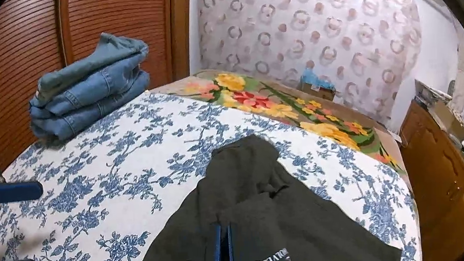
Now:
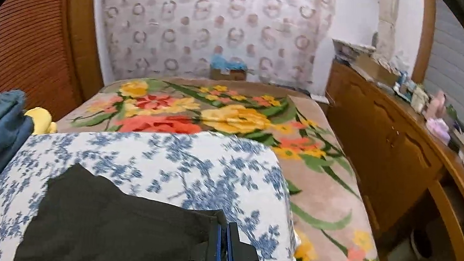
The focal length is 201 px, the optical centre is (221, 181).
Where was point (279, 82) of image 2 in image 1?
[360, 111]
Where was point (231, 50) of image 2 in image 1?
[322, 67]
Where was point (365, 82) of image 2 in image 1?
[439, 130]
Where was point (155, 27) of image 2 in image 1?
[251, 26]
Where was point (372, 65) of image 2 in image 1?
[447, 114]
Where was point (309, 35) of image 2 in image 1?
[395, 71]
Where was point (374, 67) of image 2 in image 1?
[448, 117]
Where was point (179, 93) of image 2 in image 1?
[276, 98]
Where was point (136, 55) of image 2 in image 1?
[228, 49]
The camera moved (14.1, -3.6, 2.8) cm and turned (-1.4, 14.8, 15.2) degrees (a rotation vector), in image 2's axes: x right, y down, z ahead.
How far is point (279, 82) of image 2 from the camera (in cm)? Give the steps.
Same point in image 1: (360, 111)
Lens distortion: too large to triangulate
Estimated depth: about 177.7 cm
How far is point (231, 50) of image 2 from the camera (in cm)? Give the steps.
Same point in image 1: (322, 67)
Lens distortion: too large to triangulate
Estimated depth: about 161.1 cm
